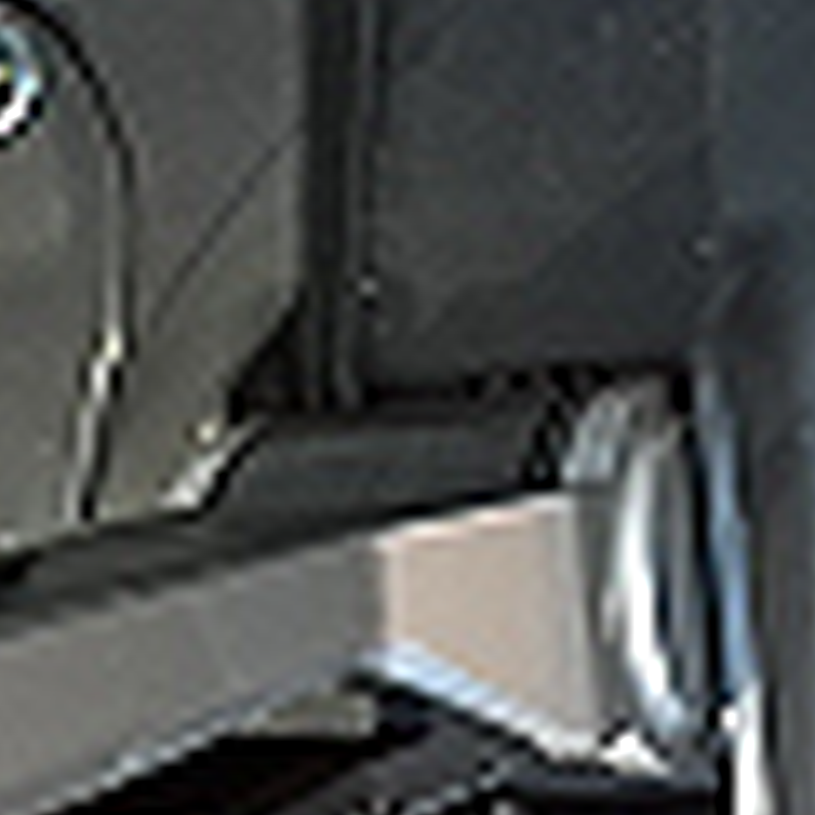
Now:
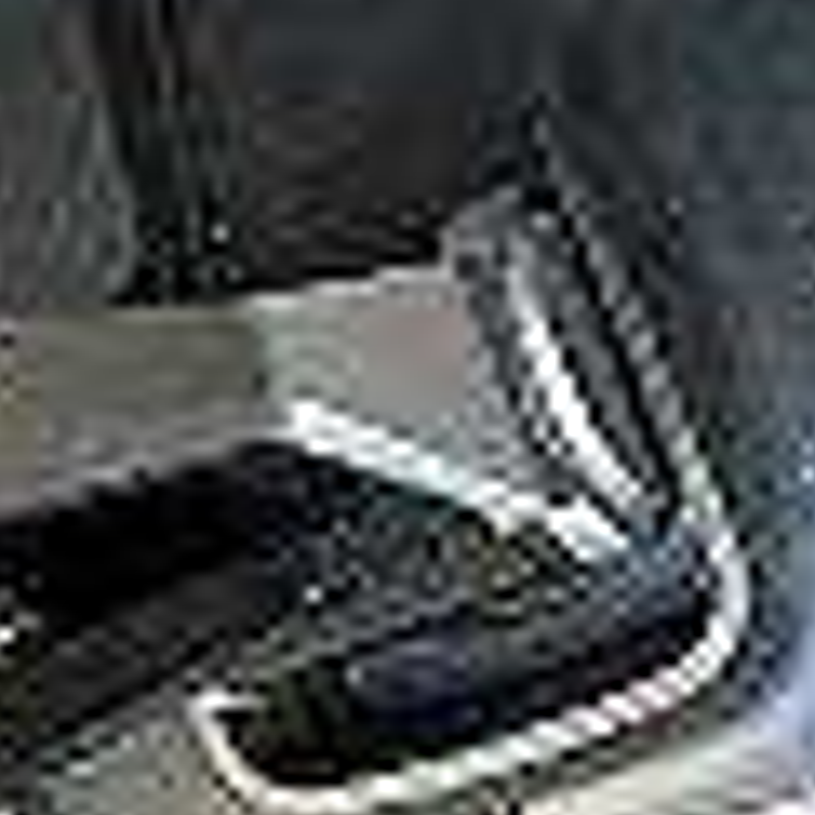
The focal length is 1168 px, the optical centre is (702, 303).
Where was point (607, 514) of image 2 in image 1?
[650, 743]
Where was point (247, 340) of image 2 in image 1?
[365, 583]
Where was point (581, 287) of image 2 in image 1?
[690, 500]
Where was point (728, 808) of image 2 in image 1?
out of view
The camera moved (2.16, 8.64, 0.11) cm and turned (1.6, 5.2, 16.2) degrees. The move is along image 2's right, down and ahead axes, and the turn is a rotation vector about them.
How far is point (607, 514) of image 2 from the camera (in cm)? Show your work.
In image 1: (650, 743)
Lens distortion: small
With the camera's turn undone = (650, 743) rotated by (-1.6, -5.2, -16.2) degrees = (675, 794)
Shift in y = 794 − 514 = 280 px
Pixels from centre = 794 − 303 = 491 px
Depth = (focal length × move down − pixels from centre × move ahead) ÷ shift = (1168 × 8.64 − 491 × 0.11) ÷ 280 = (10091.52 − 54.01) ÷ 280 = 10037.51 ÷ 280 = 35.8 cm
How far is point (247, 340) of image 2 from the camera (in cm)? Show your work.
In image 1: (365, 583)
Lens distortion: small
With the camera's turn undone = (365, 583) rotated by (-1.6, -5.2, -16.2) degrees = (346, 727)
Shift in y = 727 − 340 = 387 px
Pixels from centre = 727 − 303 = 424 px
Depth = (focal length × move down − pixels from centre × move ahead) ÷ shift = (1168 × 8.64 − 424 × 0.11) ÷ 387 = (10091.52 − 46.64) ÷ 387 = 10044.88 ÷ 387 = 26.0 cm
